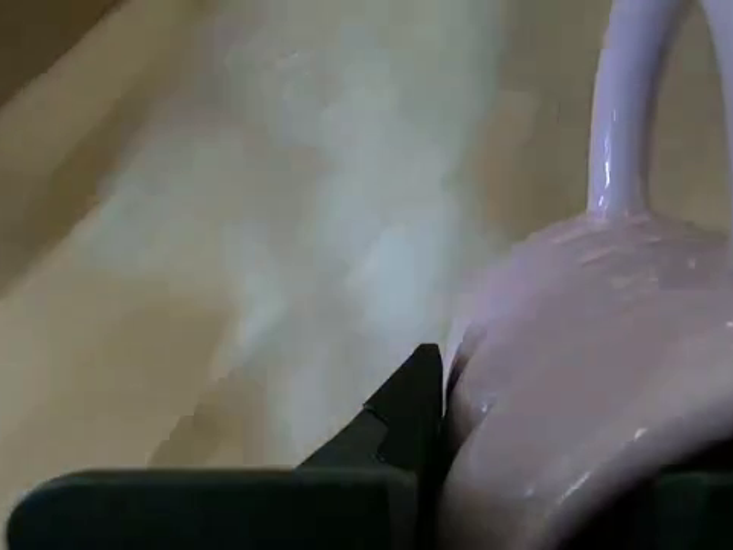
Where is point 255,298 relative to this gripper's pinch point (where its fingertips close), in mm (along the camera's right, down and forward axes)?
(-72, -9, 129)

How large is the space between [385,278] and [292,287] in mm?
45

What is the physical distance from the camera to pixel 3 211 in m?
0.24

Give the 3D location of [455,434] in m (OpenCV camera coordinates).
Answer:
(0.014, 0.025, 0.075)

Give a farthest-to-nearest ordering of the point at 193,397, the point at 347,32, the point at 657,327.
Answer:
the point at 347,32
the point at 193,397
the point at 657,327

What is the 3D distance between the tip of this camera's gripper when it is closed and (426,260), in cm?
14.5

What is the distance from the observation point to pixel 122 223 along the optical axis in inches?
9.48

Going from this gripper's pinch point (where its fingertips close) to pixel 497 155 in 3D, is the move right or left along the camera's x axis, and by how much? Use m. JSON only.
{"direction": "right", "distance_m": 0.052}

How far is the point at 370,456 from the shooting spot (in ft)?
0.20

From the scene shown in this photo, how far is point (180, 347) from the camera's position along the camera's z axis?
0.23 meters

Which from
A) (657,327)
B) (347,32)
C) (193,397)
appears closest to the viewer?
(657,327)

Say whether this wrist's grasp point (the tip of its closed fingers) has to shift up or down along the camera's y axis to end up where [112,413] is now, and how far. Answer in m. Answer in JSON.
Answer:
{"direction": "down", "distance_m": 0.036}

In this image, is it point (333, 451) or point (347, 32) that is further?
point (347, 32)

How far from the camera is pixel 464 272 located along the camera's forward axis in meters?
0.25

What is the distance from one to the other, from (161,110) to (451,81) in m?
0.16

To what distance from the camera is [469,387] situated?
3.14 inches

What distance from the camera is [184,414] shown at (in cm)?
21.5

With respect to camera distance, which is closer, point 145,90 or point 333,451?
point 333,451

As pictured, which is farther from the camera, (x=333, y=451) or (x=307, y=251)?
(x=307, y=251)

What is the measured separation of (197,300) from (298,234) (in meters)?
0.06

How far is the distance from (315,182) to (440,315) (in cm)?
9.3

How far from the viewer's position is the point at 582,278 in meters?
0.08

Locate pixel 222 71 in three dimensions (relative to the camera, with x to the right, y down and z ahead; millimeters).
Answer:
(-76, -109, 274)

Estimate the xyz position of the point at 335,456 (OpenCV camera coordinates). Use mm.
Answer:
(-4, 22, 61)

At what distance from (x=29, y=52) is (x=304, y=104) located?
13.1 cm

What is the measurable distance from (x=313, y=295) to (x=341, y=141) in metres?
0.09

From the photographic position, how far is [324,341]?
0.23 metres
